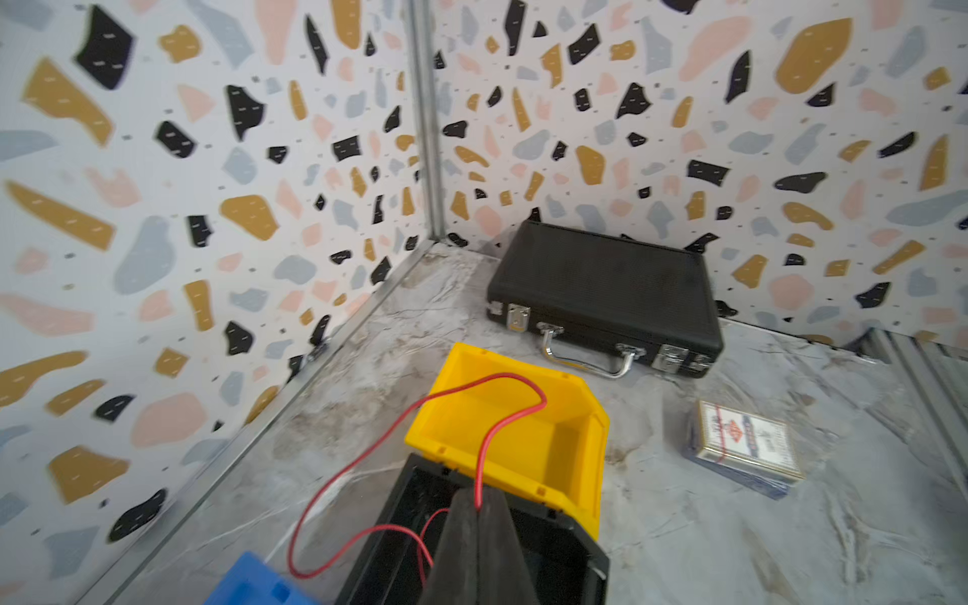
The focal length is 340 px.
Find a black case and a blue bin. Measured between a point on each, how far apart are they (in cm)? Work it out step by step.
Black case: pixel (620, 291), depth ≈ 45.6 cm
Blue bin: pixel (250, 585), depth ≈ 20.0 cm
Gap in the image plane ≈ 37.2 cm
Depth gap = 45.6 - 20.0 = 25.6 cm
Distance = √(gap in the image plane² + depth gap²) = √(37.2² + 25.6²) = 45.2 cm
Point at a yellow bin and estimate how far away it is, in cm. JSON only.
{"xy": [546, 455], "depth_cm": 36.6}
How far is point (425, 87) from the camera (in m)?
0.533
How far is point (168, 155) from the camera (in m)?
0.273
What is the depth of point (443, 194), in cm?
66.4
